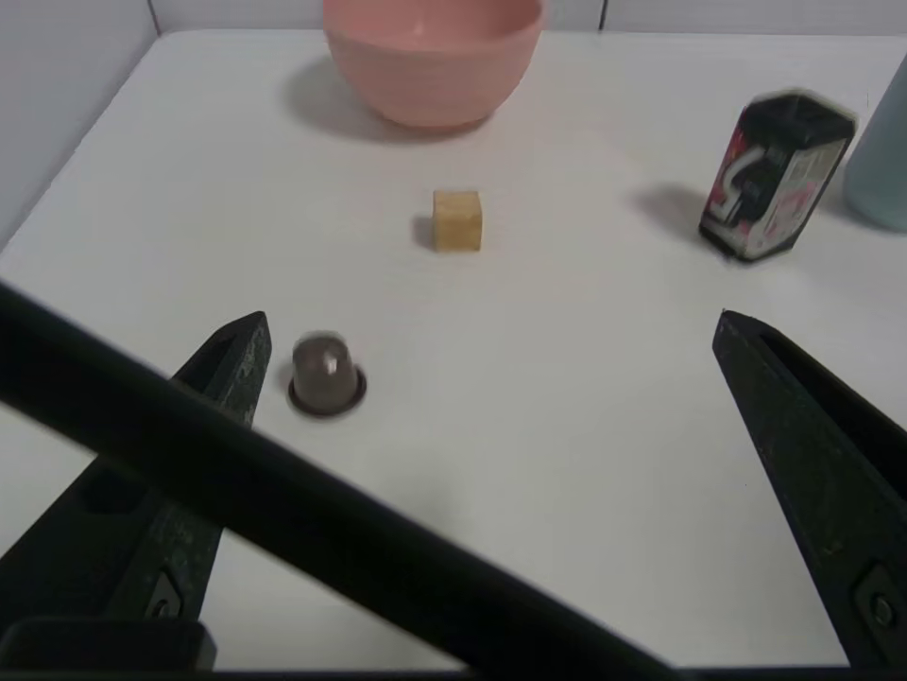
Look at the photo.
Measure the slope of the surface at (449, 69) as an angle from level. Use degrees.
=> roughly 73°
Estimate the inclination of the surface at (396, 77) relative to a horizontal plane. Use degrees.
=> roughly 74°
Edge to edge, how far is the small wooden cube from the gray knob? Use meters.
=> roughly 0.095 m
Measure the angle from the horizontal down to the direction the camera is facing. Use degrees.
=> roughly 48°
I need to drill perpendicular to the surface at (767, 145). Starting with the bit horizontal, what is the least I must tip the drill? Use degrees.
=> roughly 2°
